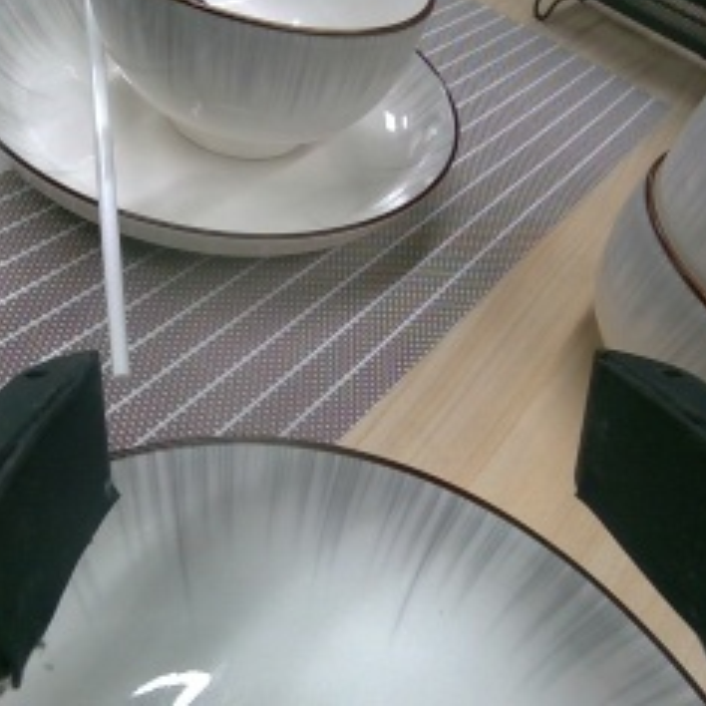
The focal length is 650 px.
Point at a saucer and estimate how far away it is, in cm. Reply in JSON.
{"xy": [213, 204], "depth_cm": 22.8}
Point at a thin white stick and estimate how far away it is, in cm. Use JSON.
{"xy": [112, 249], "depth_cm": 16.9}
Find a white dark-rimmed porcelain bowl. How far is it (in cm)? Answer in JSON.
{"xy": [261, 70], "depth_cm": 18.6}
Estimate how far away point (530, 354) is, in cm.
22.5
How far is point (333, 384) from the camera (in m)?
0.201
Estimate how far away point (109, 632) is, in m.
0.132
